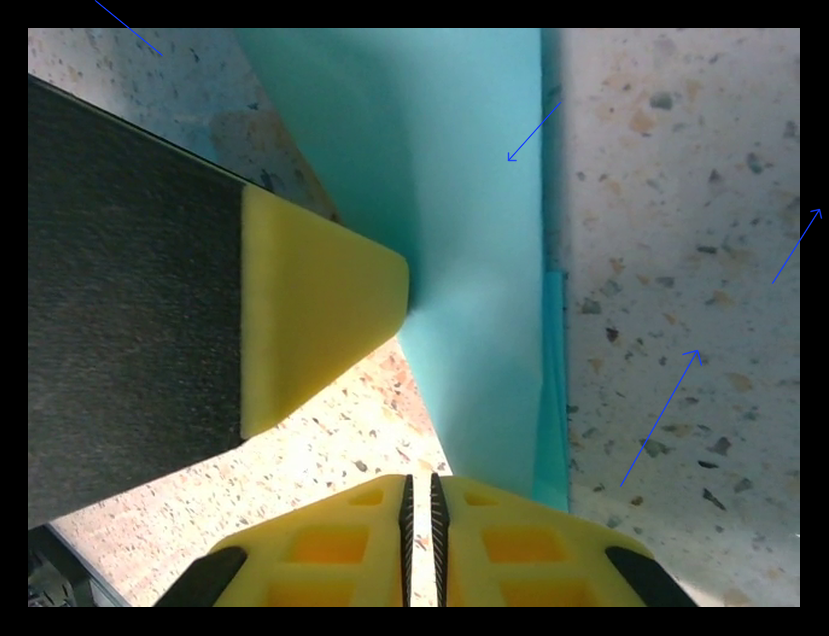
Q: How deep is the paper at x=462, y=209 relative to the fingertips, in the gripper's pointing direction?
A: 18 mm
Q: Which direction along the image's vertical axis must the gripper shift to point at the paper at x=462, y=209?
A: up
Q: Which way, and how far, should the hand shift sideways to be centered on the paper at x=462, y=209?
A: right 7 mm
